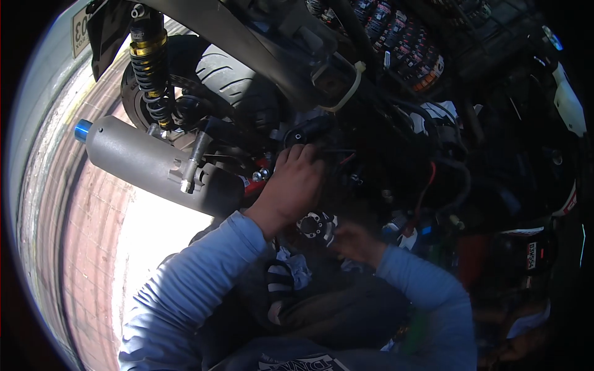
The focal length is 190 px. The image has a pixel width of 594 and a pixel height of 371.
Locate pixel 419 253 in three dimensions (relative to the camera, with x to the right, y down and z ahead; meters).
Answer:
(0.696, 0.431, 0.900)

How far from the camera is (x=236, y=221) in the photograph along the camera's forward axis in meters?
0.240

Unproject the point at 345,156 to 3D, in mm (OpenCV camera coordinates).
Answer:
(91, -47, 381)

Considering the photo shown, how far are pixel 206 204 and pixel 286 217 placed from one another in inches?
7.52

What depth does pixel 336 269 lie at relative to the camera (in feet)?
2.192

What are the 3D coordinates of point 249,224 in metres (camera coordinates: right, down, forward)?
(-0.067, 0.058, 0.236)

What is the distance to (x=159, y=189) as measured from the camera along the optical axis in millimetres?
287

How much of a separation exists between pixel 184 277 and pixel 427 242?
1.136m

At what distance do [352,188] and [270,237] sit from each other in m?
0.209

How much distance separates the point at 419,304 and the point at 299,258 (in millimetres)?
493

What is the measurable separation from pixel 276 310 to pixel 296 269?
186 millimetres

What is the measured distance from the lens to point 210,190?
1.137 ft

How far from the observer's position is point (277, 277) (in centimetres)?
61.9

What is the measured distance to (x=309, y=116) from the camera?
15.45 inches

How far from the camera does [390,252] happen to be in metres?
0.334

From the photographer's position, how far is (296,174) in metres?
0.287

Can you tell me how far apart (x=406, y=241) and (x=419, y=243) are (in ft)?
0.381

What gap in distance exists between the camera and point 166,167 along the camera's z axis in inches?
11.08
